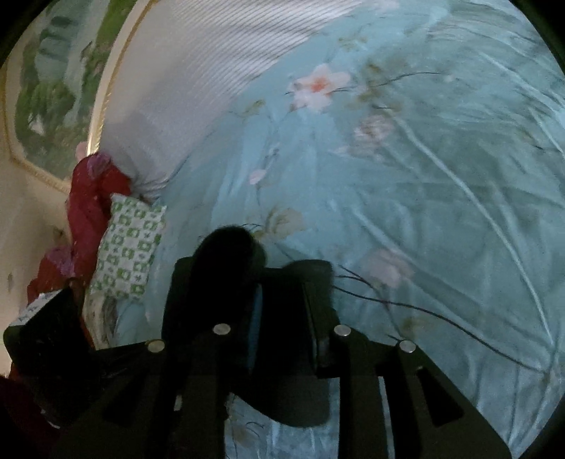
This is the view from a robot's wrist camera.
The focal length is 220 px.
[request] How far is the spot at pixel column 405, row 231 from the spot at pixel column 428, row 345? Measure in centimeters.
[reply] 7.8 cm
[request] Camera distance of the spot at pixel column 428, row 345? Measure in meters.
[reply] 0.092 m
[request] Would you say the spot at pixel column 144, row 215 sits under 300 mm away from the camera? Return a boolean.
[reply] False
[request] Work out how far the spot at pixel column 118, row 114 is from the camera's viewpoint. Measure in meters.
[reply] 0.414 m
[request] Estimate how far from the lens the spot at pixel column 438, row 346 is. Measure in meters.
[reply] 0.087 m
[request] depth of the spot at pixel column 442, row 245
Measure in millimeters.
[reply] 107 mm
